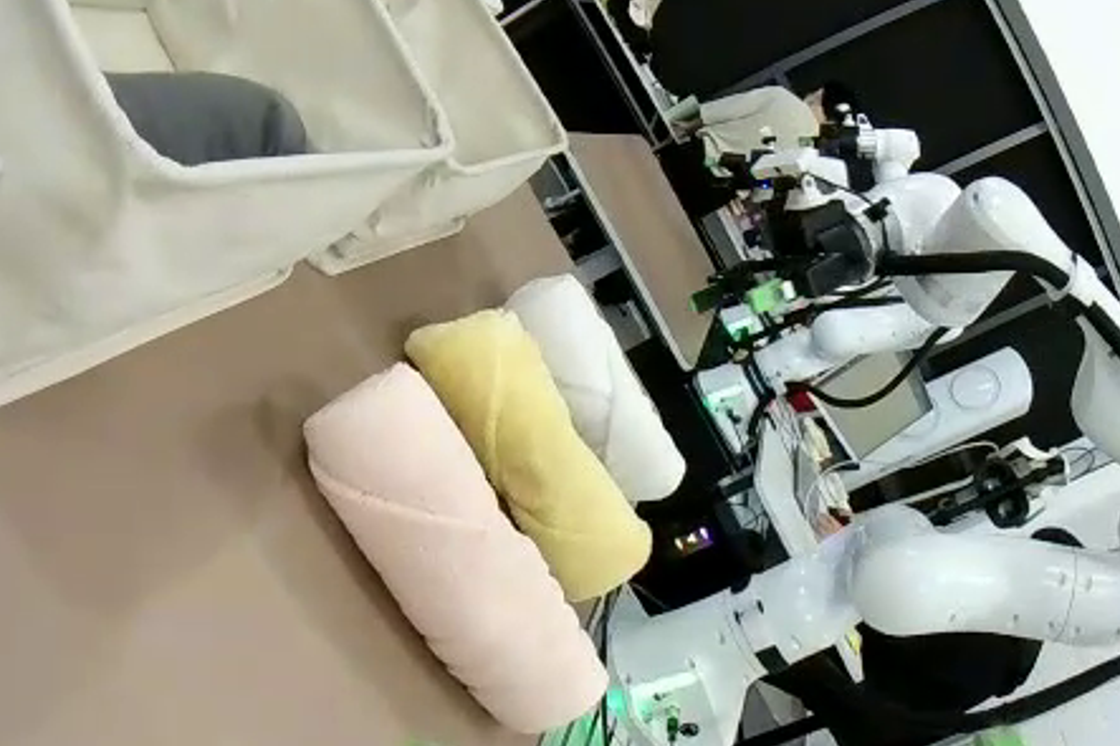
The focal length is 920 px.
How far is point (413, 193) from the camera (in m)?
0.53
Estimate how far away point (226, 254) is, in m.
0.32
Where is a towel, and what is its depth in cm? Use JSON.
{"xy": [395, 469], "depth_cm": 43.4}
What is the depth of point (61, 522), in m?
0.29
